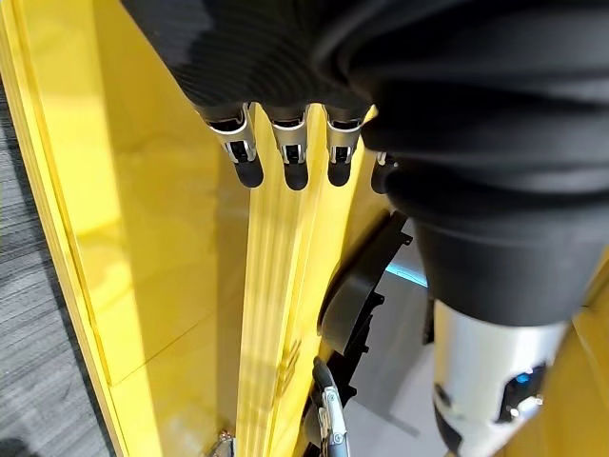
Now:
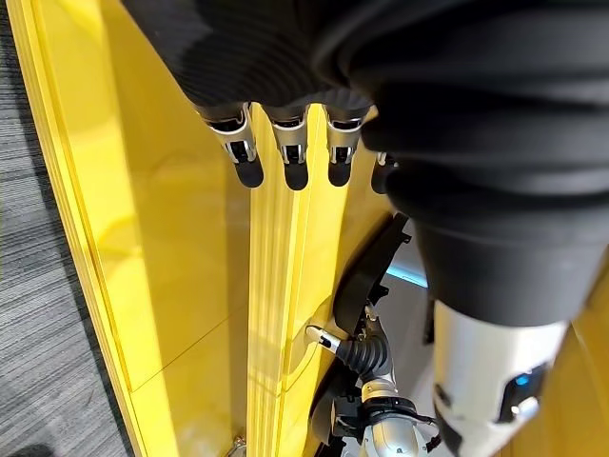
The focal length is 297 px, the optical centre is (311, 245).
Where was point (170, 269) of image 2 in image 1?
[156, 258]
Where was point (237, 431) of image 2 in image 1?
[222, 425]
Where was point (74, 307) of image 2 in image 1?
[50, 295]
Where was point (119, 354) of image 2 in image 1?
[98, 347]
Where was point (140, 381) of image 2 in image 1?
[120, 375]
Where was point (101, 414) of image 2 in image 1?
[79, 407]
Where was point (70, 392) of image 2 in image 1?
[46, 384]
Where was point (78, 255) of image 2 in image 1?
[52, 239]
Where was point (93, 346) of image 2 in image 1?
[71, 336]
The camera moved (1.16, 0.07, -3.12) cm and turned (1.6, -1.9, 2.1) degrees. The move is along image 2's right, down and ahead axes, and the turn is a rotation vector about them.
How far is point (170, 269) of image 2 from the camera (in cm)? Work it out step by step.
In image 1: (156, 258)
Lens distortion: small
Corrected for the turn = (156, 258) rotated by (-1.6, 1.9, -2.1) degrees = (169, 271)
Disparity in y = 271 - 269 = 2 px, too small to triangulate
Depth by eye ~ 55.9 cm
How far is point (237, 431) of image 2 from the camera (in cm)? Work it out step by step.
In image 1: (222, 425)
Lens distortion: small
Corrected for the turn = (222, 425) rotated by (-1.6, 1.9, -2.1) degrees = (238, 438)
Disparity in y = 438 - 431 = 7 px, too small to triangulate
Depth by eye ~ 102.6 cm
